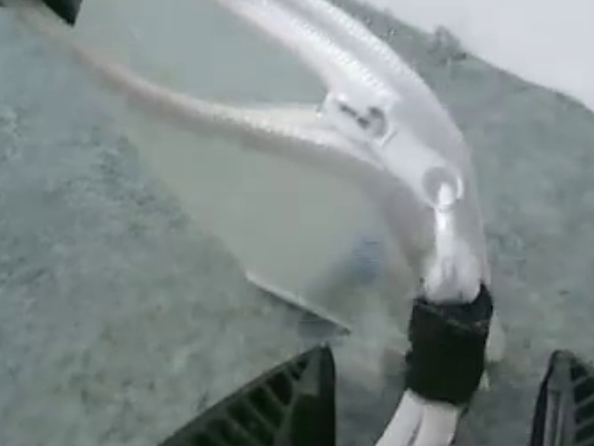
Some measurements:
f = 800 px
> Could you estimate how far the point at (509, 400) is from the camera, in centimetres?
29.8 centimetres
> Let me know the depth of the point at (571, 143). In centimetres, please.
42.3 centimetres
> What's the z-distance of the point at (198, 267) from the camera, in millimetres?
350 millimetres
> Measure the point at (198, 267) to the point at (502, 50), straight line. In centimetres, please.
25.9 centimetres
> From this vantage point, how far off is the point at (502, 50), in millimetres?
496 millimetres
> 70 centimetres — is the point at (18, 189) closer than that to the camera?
yes
